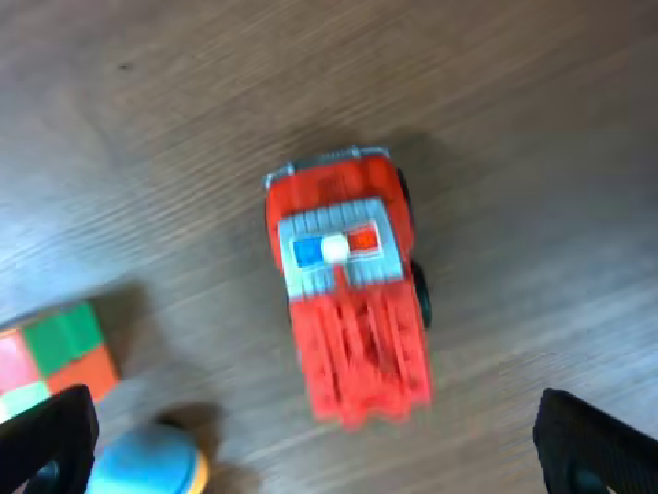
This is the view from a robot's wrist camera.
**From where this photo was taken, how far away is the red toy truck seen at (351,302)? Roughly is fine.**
About 150 mm

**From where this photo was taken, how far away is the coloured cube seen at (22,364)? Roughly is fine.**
About 192 mm

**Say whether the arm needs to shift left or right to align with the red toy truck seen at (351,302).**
Right

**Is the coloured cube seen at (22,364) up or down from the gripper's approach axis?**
Down

